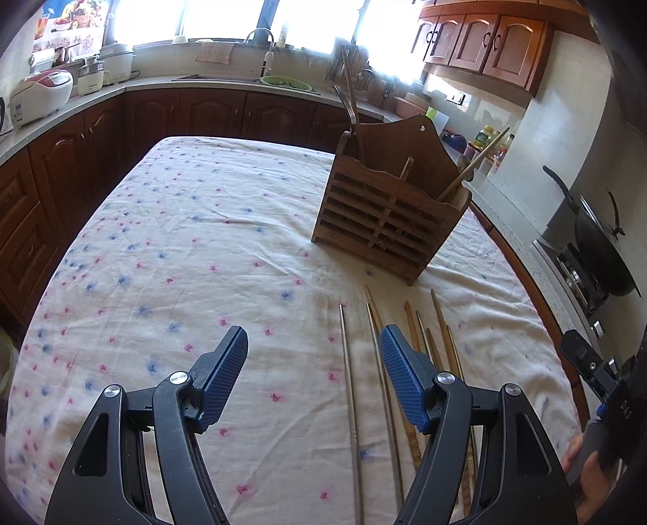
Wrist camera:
sensor-to-spot at <122, 191> distance ... 28 centimeters
the spot at <232, 268> camera distance ... 24 centimeters
the spot at <232, 268>–the spot at <157, 417> distance ... 20 centimeters
estimated depth of the spot at <111, 381> ... 13 centimeters
viewer distance to the spot at <495, 423> ... 5 centimeters
the spot at <298, 105> distance to camera ... 106 centimeters
the spot at <259, 360> distance to camera ... 19 centimeters
